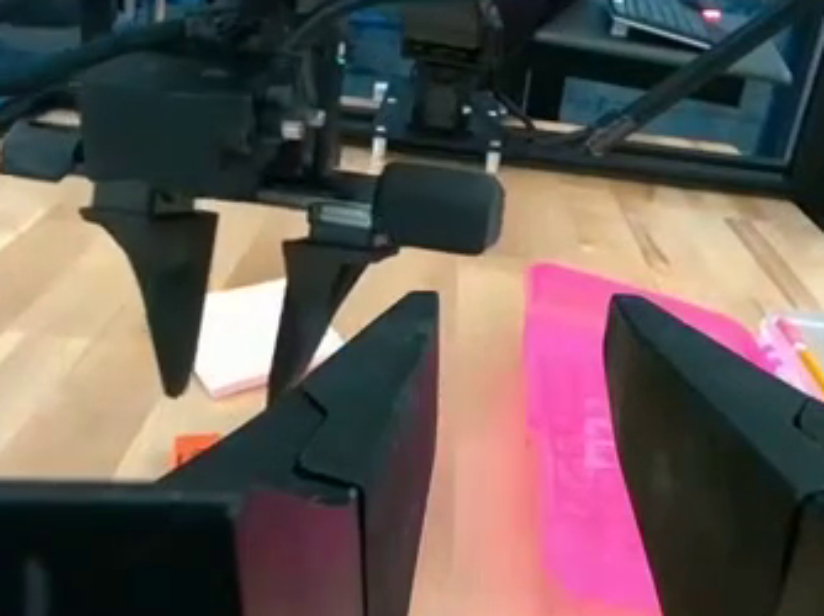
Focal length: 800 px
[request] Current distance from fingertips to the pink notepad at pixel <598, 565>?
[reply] roughly 237 millimeters
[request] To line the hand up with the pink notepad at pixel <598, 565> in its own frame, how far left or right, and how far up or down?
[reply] 45 millimeters right, then 184 millimeters down
